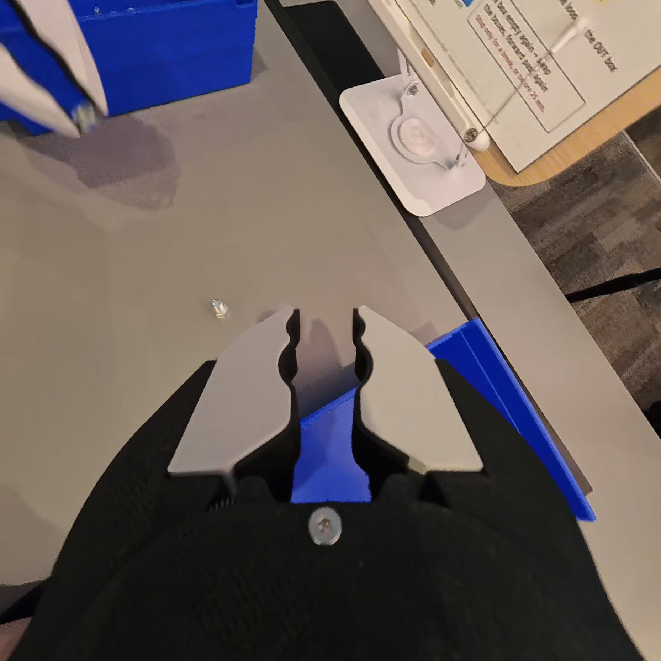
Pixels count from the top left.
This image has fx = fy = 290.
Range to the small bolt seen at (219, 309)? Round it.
31 cm, roughly.
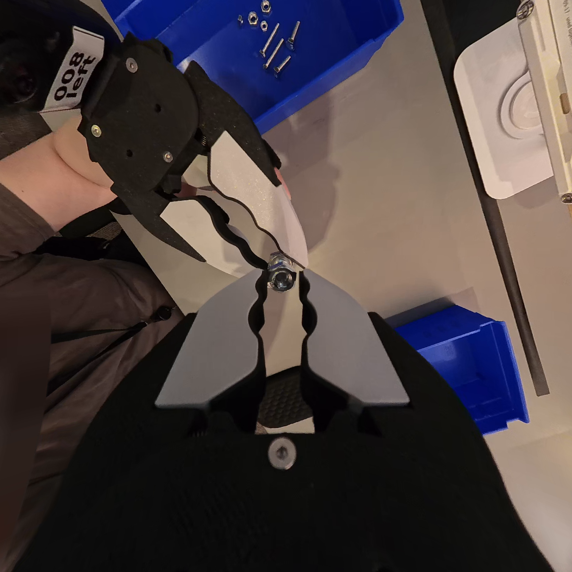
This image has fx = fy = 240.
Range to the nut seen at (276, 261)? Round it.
15 cm, roughly.
